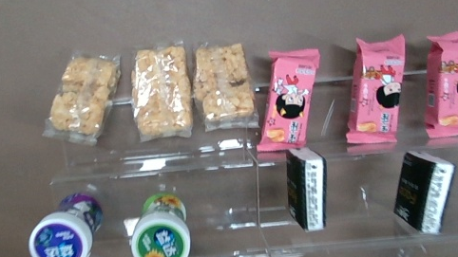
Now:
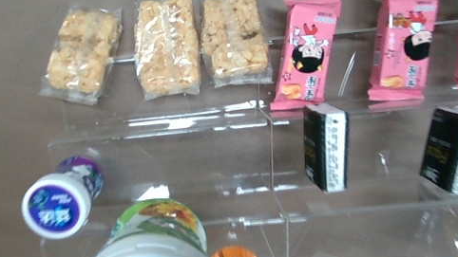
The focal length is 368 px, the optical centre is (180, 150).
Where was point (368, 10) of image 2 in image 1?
[345, 60]
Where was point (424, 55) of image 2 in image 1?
[395, 103]
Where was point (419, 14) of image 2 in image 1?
[389, 68]
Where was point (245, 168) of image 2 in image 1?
[234, 204]
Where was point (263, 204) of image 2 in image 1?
[251, 238]
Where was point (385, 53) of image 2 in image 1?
[360, 101]
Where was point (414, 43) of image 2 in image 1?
[386, 92]
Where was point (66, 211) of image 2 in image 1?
[70, 246]
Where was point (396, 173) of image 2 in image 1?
[374, 208]
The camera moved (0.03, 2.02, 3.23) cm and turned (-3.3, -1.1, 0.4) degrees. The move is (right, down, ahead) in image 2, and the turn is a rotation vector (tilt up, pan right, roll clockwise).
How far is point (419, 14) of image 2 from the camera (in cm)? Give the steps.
Match in image 1: (389, 68)
Lens distortion: small
With the camera's turn undone = (389, 68) rotated by (3.3, 1.1, -0.4) degrees = (401, 43)
Parallax in y = 43 - 14 = 29 px
Pixels from centre = 43 - 150 = -107 px
Depth = (focal length · move down - pixels from centre · move ahead) / parallax = (368 · 2.02 - (-107) · 3.23) / 29 = (743.36 - (-345.61)) / 29 = 1088.97 / 29 = 37.6 cm
